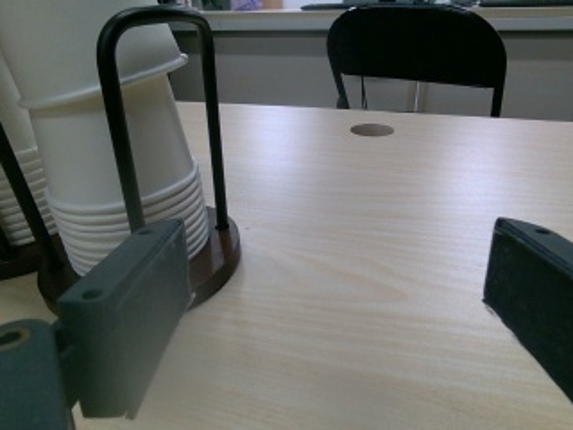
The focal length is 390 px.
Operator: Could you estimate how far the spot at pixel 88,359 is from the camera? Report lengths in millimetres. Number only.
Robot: 67
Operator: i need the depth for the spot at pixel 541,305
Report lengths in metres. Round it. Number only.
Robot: 0.07
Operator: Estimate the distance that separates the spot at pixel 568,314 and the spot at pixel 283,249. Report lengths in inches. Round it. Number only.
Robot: 7
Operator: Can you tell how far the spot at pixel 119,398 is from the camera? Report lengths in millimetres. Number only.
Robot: 70
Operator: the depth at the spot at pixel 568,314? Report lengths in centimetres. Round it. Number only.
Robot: 6
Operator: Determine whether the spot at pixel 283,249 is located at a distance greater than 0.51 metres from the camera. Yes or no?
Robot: No.
